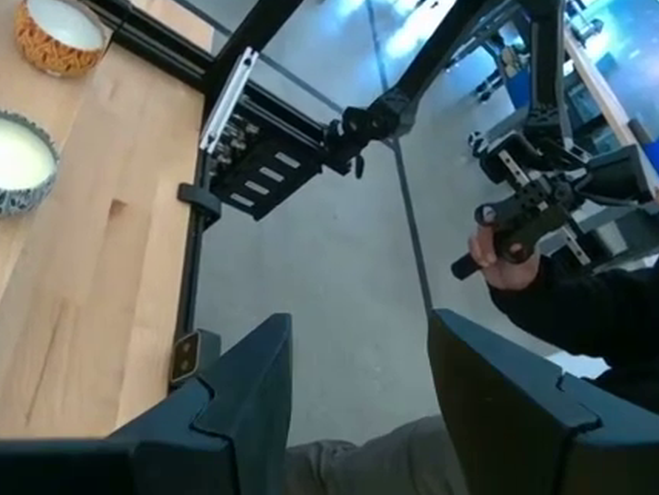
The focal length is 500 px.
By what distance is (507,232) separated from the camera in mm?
547

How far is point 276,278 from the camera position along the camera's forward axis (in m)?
1.916

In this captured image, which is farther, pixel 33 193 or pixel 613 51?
pixel 613 51

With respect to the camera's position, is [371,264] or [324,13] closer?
[371,264]

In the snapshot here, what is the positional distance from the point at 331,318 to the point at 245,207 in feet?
3.844

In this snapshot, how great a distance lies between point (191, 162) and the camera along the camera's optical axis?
65.2cm

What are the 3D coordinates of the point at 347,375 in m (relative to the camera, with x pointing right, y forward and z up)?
(0.065, 1.931, -0.492)

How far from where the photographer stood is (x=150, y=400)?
0.464 m

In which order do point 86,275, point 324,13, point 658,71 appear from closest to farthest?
1. point 86,275
2. point 324,13
3. point 658,71

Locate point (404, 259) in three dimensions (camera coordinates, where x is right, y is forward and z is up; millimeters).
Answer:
(388, 2641, -64)

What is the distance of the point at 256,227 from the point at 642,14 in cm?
464.6

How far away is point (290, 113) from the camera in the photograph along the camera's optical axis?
33.17 inches

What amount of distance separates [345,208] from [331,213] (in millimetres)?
127

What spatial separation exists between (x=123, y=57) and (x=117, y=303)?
14.22 inches

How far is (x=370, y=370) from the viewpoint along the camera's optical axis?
2.040 metres

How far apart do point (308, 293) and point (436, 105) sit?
2.737 meters

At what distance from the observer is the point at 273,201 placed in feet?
3.013

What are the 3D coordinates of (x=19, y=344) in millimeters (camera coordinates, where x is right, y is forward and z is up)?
(-260, 405, -81)

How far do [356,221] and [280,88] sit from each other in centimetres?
83.5

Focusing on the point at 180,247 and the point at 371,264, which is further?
the point at 371,264

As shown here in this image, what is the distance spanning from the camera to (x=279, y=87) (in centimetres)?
264.8

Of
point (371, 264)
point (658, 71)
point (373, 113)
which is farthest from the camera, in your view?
point (658, 71)

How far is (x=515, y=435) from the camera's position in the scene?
0.233ft
